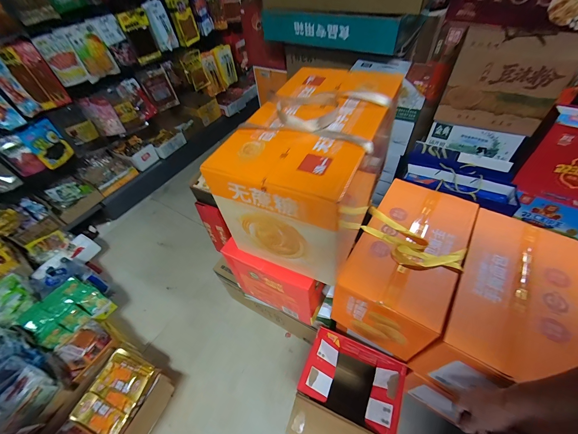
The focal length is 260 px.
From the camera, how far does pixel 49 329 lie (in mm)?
1056

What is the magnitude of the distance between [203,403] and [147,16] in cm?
226.1

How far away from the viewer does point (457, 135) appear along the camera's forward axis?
985 millimetres

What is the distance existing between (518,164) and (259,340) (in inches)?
49.99

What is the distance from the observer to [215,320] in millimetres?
1318

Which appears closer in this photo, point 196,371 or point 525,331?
point 525,331

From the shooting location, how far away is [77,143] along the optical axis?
5.325ft

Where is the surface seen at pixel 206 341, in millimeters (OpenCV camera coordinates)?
(-397, 596, 1256)

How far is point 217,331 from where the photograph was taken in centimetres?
128.1

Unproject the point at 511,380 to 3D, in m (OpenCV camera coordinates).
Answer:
(0.401, 0.293, 0.471)

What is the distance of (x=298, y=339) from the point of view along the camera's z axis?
121.6 cm

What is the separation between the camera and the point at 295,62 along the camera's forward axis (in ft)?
4.249

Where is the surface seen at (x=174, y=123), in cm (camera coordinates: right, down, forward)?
(-107.0, -87.6, 245.0)

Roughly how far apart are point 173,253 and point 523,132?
5.896 feet

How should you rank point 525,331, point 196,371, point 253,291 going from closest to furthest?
point 525,331
point 253,291
point 196,371

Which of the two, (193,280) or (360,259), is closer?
(360,259)

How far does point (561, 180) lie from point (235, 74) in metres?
2.562

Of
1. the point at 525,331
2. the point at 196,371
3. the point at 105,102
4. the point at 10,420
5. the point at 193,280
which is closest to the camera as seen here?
the point at 525,331

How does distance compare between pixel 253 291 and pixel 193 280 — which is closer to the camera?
pixel 253 291

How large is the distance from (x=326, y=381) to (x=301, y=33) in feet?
4.179

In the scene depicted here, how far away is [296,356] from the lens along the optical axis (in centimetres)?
114.0

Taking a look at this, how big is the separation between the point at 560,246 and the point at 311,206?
2.222 ft

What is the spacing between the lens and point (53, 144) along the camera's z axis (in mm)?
1492
